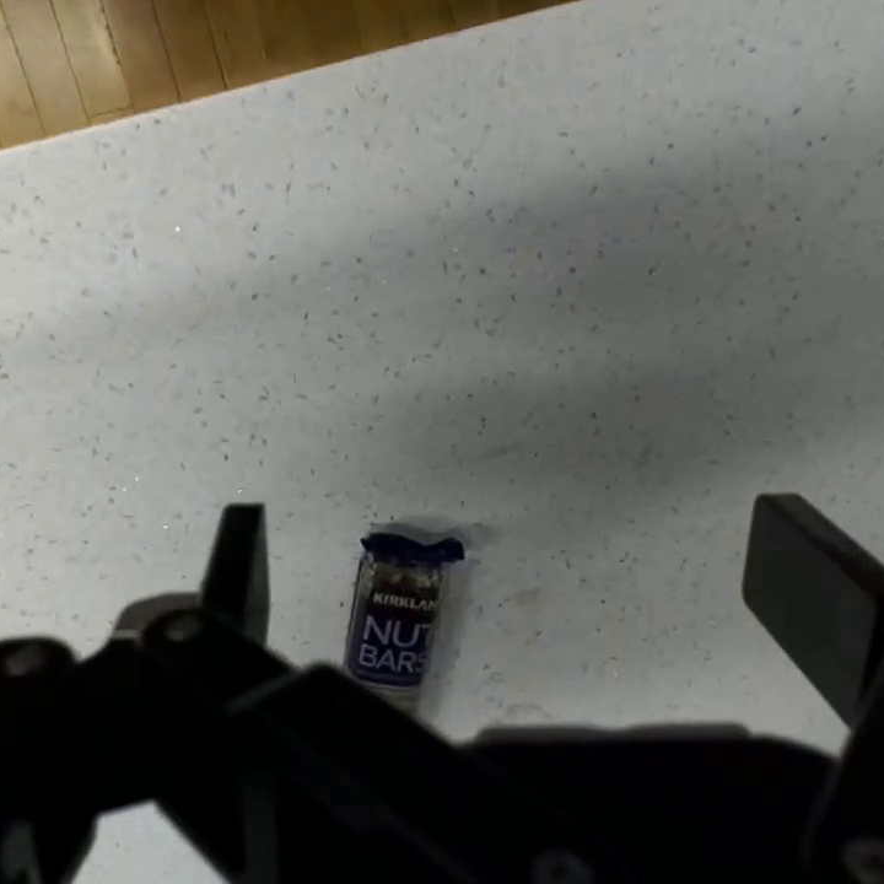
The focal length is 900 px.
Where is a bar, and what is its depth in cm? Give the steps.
Location: (395, 623)
Edge pixels: (353, 596), (439, 623)
Apparent span = sqrt((439 - 353)^2 + (623 - 596)^2) = 90 px
Actual span ≈ 3.7 cm
Distance = focal length * actual span / apparent span = 900 * 3.7 / 90 = 37.0 cm
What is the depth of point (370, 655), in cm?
37.5
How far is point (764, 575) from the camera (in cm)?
15.4
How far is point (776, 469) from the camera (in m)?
0.37
